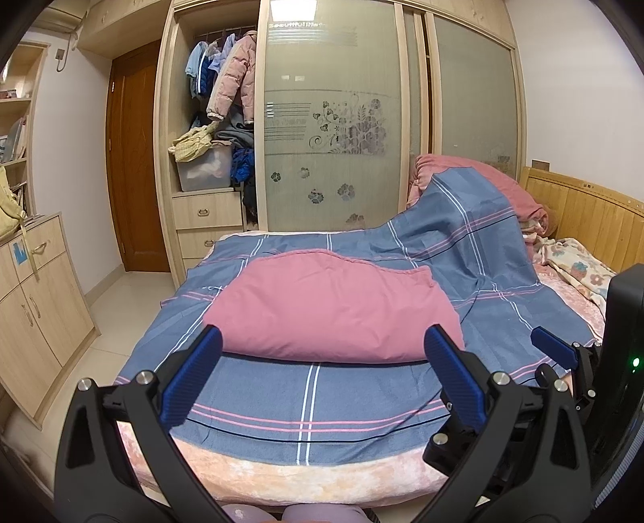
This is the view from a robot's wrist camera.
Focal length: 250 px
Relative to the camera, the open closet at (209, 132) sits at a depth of 116.6 cm.
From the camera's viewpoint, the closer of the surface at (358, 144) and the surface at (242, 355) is the surface at (242, 355).
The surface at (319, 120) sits 113.3 cm from the camera.
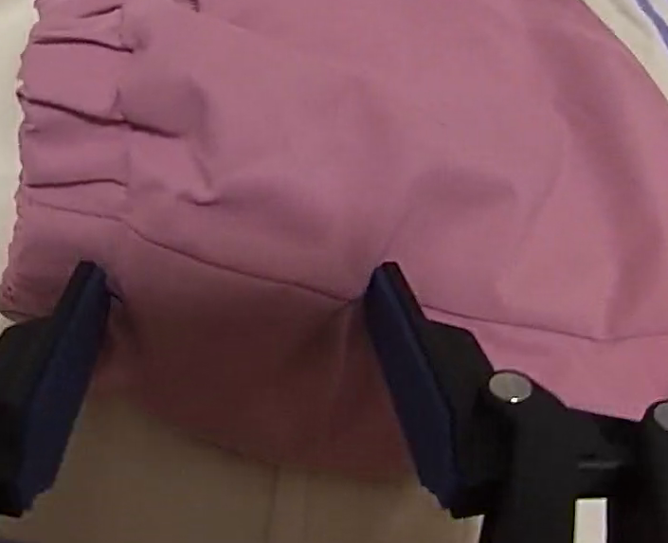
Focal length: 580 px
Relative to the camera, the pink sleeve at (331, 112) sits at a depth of 11.4 cm.
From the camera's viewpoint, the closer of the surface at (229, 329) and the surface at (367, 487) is the surface at (229, 329).
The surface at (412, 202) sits 11.8 cm from the camera.
